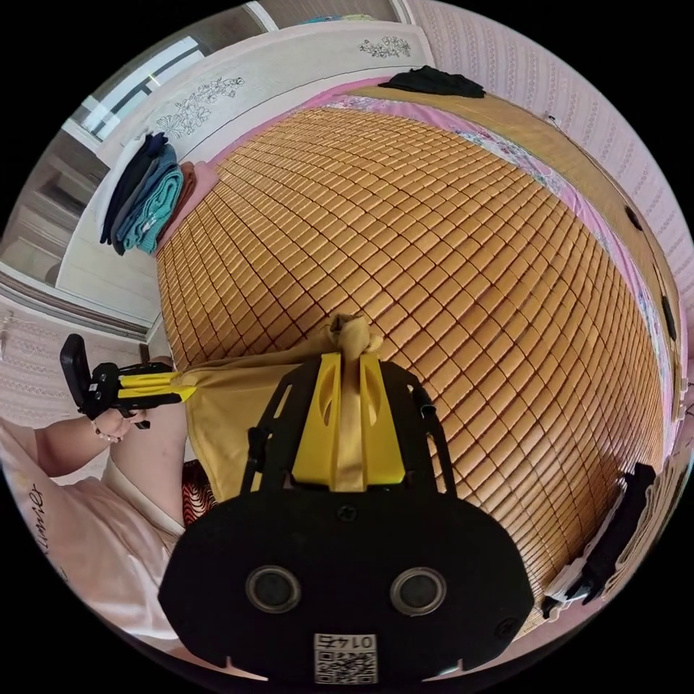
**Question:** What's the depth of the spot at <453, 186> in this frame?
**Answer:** About 9.8 in from the camera.

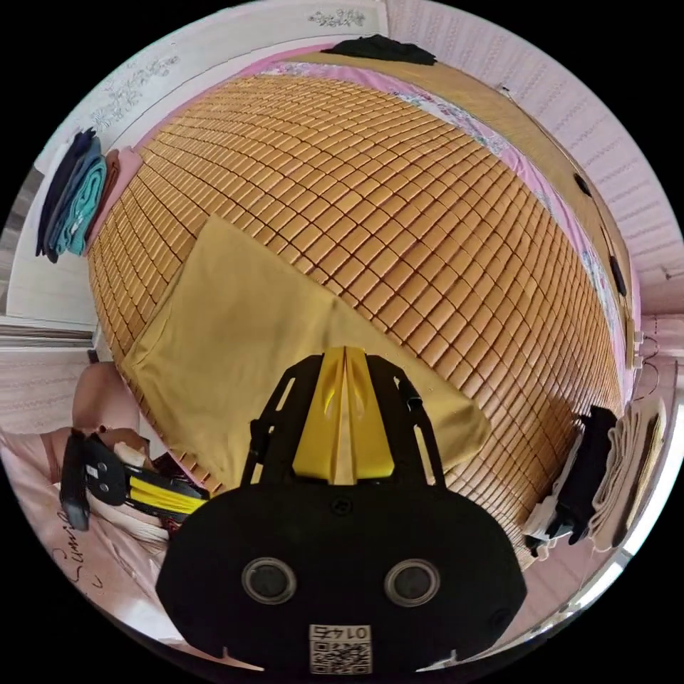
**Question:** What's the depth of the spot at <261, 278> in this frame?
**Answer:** About 9.2 in from the camera.

